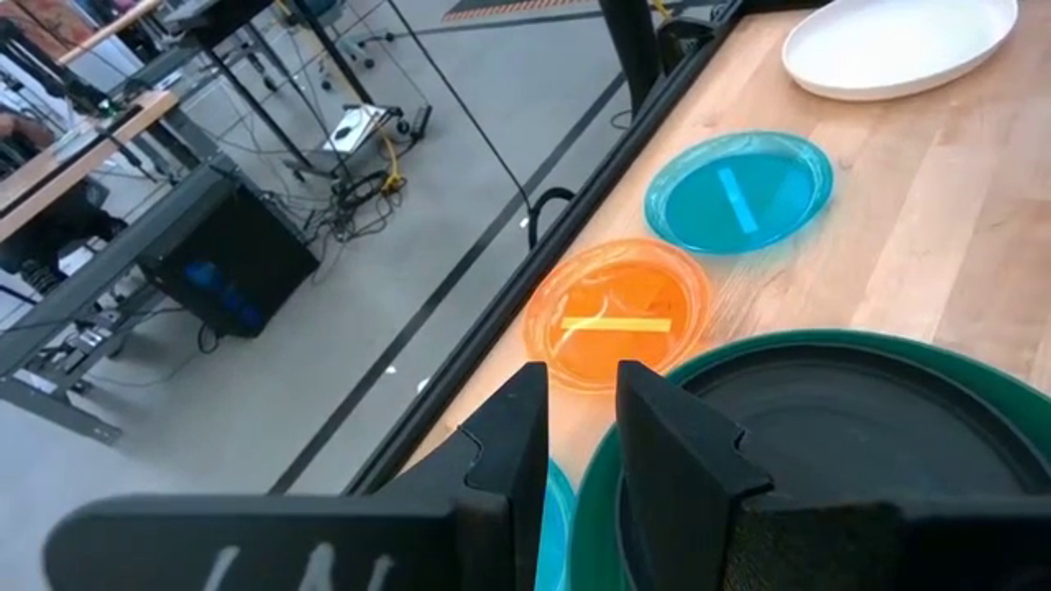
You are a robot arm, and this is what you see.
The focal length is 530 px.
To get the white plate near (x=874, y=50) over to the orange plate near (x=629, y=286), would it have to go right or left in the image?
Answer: Left
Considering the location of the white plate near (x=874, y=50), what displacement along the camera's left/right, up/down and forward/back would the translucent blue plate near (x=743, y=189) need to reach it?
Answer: 15.6 centimeters to the right, 15.4 centimeters up, 5.1 centimeters forward
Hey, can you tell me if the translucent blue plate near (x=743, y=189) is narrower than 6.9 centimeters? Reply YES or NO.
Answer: NO
